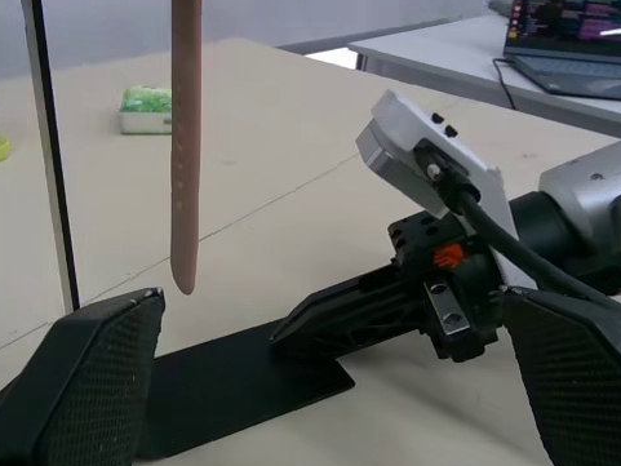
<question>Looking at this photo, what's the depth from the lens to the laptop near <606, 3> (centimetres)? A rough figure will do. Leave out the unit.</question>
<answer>101</answer>
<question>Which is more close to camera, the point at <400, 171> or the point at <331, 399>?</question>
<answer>point at <400, 171></answer>
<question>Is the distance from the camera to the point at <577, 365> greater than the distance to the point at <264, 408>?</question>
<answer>nope</answer>
